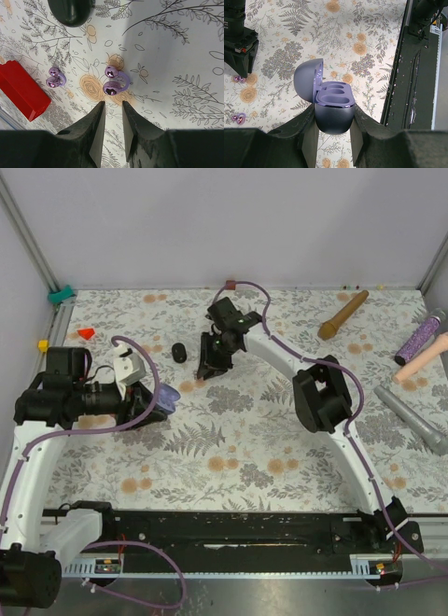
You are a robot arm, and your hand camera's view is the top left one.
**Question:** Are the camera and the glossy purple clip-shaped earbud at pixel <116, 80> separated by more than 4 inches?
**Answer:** Yes

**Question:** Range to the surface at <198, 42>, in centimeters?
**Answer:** About 10.0 centimeters

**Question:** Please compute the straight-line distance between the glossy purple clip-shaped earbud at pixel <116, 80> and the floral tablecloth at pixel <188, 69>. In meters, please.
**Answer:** About 0.071 meters

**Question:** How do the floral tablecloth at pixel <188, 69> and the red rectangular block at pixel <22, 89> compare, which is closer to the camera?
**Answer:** The floral tablecloth

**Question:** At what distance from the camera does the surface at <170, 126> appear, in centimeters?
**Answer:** About 14.9 centimeters

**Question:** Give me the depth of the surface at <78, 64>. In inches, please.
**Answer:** About 7.0 inches

